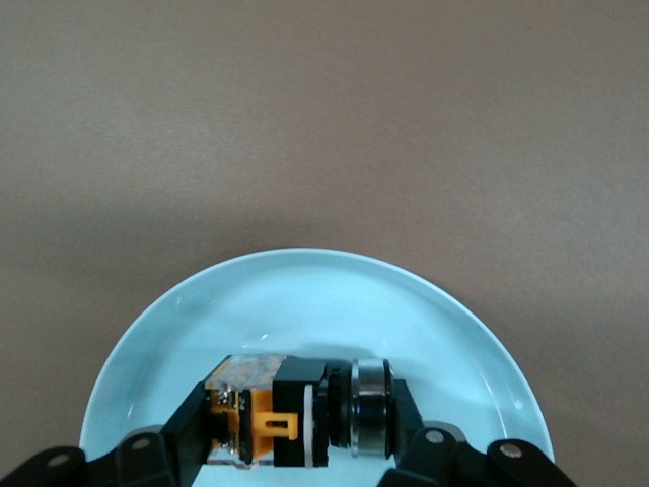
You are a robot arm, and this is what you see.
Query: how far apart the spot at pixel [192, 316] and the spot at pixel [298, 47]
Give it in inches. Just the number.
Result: 4.8
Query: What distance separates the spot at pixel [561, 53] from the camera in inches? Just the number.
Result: 6.1
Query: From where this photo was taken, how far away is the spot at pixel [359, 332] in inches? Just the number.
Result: 6.5
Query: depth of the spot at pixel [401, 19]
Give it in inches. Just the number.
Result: 6.3
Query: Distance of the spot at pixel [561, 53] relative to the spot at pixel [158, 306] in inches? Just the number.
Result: 7.5
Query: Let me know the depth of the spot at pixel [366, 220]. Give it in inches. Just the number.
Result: 6.5
